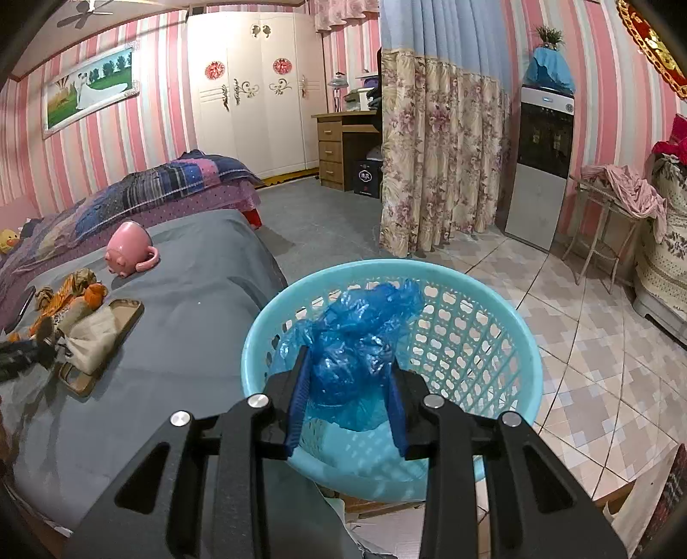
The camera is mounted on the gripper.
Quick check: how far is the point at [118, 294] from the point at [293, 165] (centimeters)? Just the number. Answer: 284.5
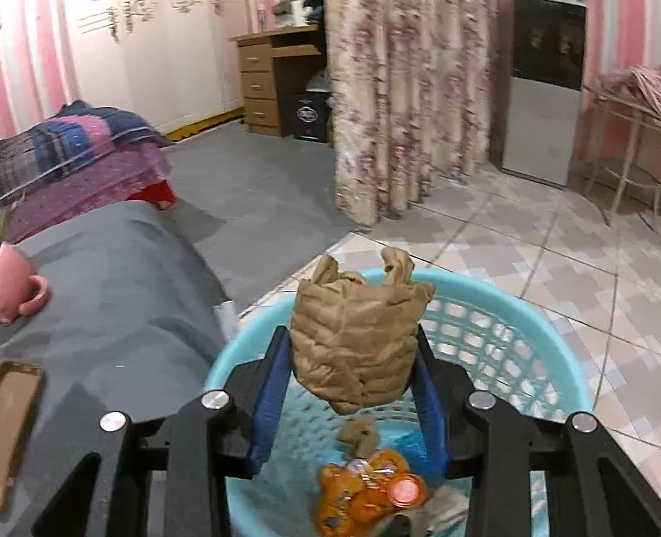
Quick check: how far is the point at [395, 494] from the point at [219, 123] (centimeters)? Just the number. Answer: 302.0
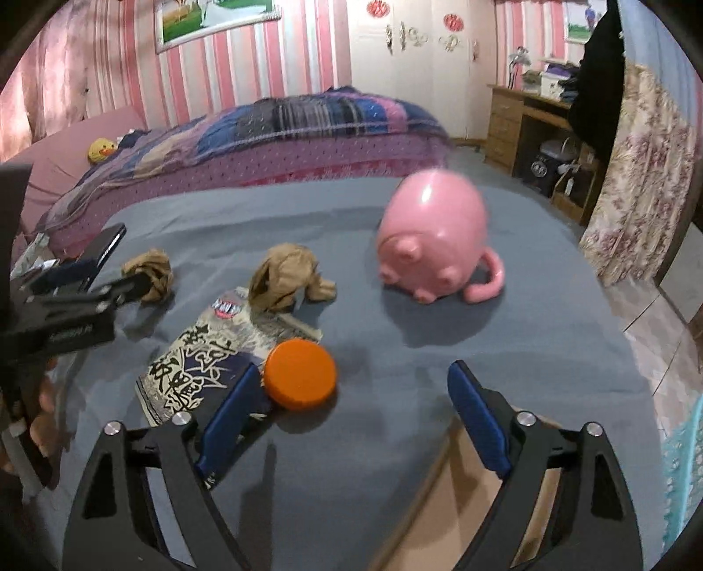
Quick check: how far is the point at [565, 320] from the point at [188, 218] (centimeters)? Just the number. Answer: 41.1
